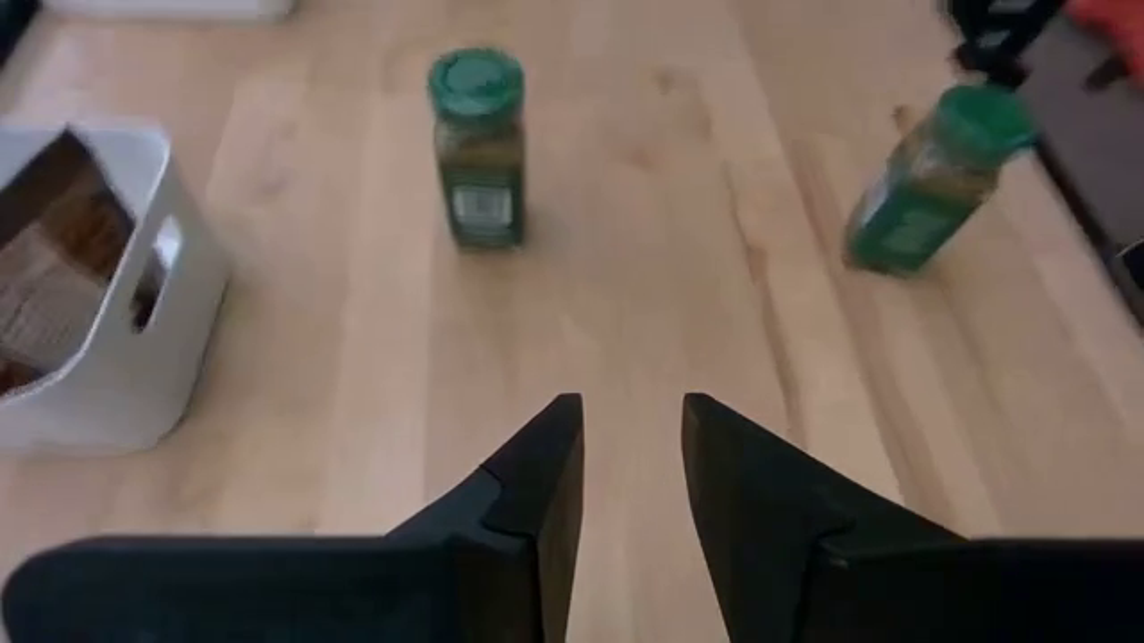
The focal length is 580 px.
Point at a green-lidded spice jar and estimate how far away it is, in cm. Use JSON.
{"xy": [478, 74], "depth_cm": 26.1}
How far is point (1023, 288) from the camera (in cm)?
35.5
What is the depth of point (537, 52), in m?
0.438
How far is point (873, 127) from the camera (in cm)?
42.0
